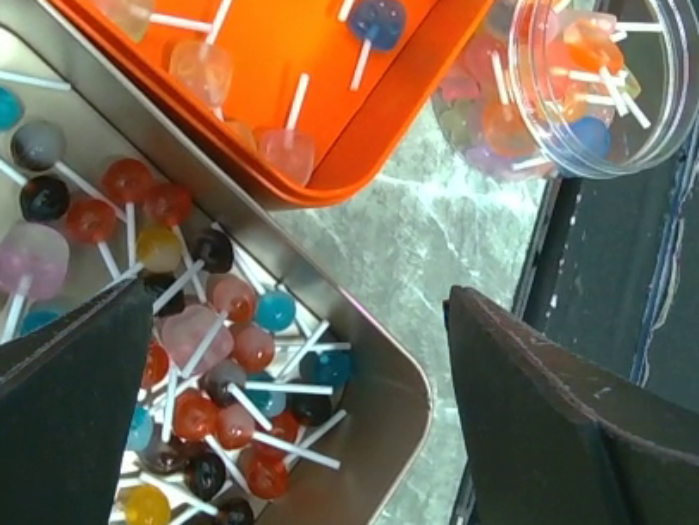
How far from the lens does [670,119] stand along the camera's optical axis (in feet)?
0.826

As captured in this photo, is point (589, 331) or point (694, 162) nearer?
point (589, 331)

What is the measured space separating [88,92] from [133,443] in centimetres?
10.8

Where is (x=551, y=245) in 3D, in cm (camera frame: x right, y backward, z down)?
(9.1, -30.6, -0.8)

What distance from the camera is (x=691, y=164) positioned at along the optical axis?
1.121ft

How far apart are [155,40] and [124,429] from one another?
0.133 metres

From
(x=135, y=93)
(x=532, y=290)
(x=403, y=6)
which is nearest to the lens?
(x=135, y=93)

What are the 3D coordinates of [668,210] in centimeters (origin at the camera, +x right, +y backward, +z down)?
(15.8, -33.7, -2.6)

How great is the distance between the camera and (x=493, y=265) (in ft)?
0.951

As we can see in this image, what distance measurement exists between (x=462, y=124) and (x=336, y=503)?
0.482 feet

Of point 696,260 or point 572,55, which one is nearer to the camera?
point 572,55

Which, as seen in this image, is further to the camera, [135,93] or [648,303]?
[648,303]

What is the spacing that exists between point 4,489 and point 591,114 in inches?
8.67

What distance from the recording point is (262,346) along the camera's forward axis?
22.5 cm

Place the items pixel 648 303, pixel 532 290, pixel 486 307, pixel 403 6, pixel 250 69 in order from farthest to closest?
1. pixel 648 303
2. pixel 532 290
3. pixel 403 6
4. pixel 250 69
5. pixel 486 307

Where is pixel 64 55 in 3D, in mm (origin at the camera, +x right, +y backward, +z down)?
(-76, -174, -55)

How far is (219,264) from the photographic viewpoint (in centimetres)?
21.8

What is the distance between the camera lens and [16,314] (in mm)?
191

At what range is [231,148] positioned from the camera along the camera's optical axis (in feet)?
0.579

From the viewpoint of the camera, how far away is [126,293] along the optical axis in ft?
0.435

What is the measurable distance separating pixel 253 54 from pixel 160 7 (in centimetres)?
3.5

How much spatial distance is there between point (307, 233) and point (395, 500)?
0.111m

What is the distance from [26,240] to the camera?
19.4cm
